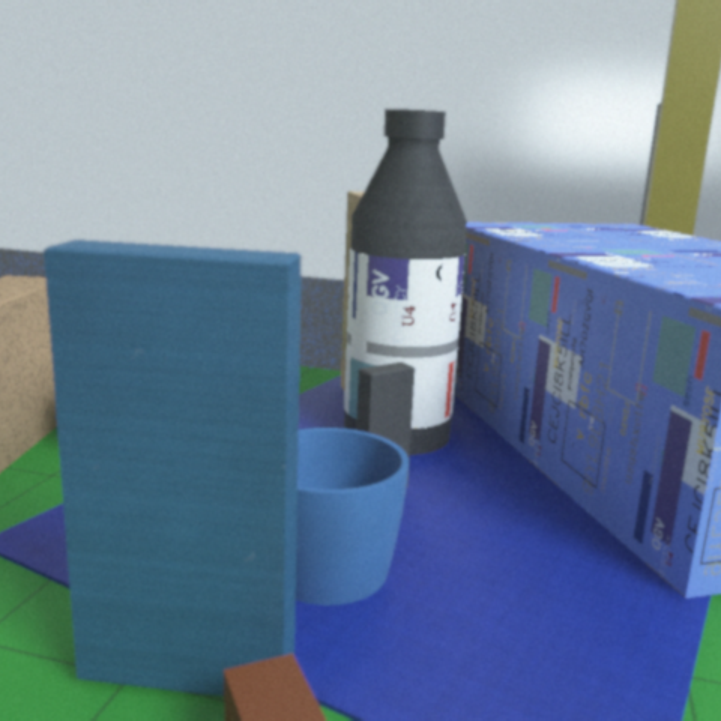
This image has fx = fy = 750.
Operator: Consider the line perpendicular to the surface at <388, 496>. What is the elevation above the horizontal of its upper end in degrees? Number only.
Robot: 3
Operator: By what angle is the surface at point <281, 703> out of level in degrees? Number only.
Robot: 0
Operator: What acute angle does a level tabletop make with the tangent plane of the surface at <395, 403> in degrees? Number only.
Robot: 90
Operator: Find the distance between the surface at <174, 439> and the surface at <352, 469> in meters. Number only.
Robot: 0.114
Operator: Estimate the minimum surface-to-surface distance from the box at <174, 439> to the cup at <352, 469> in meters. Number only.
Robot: 0.028
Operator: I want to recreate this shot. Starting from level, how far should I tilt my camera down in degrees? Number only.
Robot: 17
